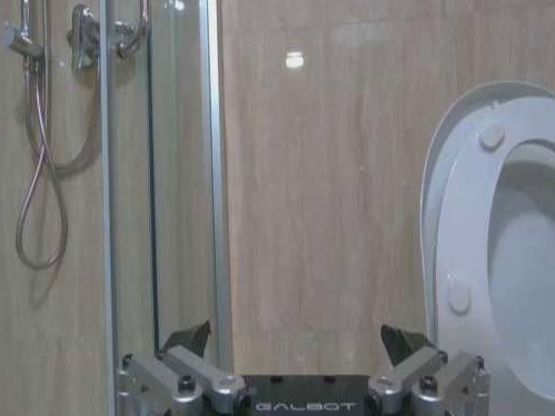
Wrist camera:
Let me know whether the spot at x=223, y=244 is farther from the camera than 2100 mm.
nope
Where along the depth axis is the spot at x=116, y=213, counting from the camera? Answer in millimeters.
488 mm
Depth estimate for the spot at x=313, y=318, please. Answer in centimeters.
89.4 cm
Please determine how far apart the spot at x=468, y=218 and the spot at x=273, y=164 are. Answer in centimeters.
49.3 cm
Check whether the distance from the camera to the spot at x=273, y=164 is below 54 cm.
nope
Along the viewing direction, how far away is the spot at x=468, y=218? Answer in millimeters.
574 mm
